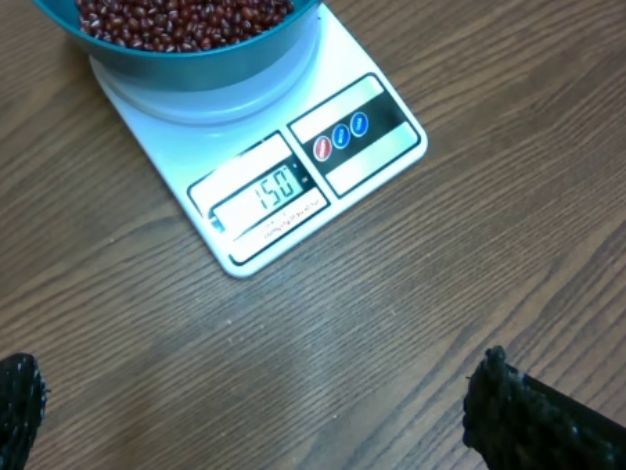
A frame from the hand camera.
> how far is the hand from the bowl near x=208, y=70 at the finger tips
No need to be exact.
16 cm
> how far is the hand from the white scale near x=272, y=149 at the finger tips
No need to be exact.
19 cm
